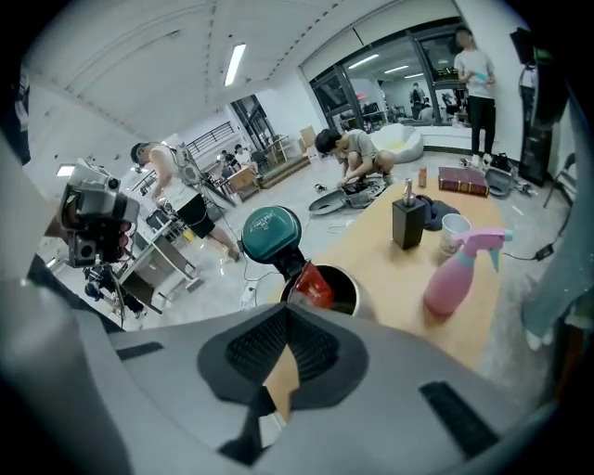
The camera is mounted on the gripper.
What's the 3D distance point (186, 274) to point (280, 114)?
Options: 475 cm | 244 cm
475 cm
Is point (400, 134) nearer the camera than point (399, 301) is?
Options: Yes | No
No
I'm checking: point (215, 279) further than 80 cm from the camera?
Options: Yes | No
Yes
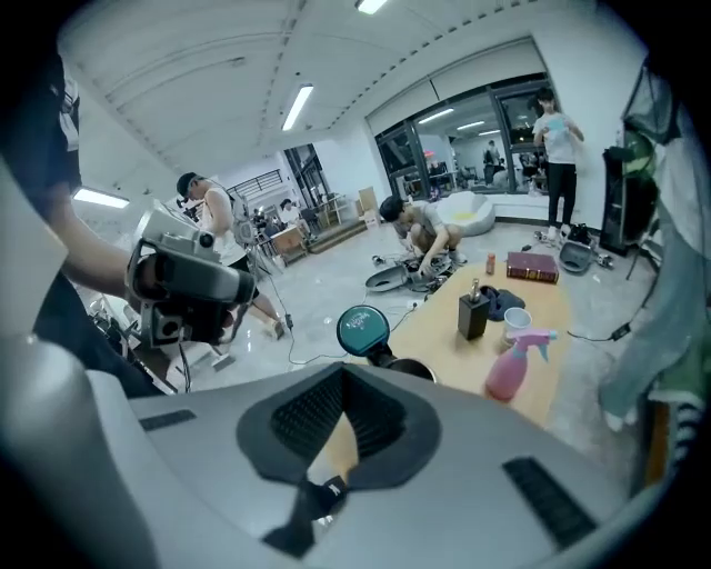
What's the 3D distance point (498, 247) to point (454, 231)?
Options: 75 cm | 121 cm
75 cm
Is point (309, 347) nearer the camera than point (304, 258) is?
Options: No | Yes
Yes
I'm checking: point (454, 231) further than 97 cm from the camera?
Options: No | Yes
Yes
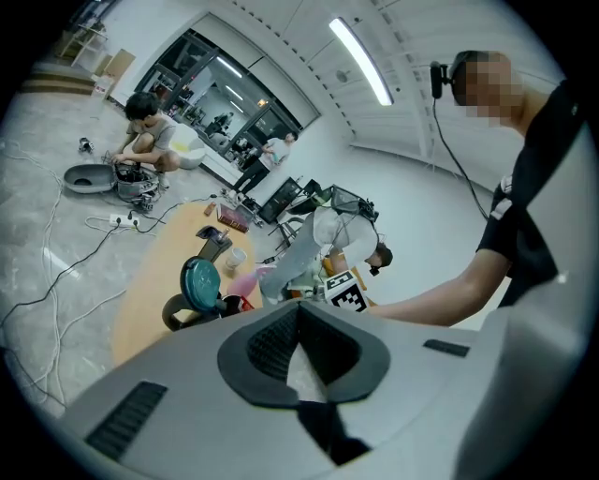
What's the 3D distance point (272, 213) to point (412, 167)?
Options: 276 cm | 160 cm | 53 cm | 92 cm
276 cm
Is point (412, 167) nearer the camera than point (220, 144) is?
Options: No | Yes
Yes
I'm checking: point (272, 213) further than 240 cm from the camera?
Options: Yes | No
Yes
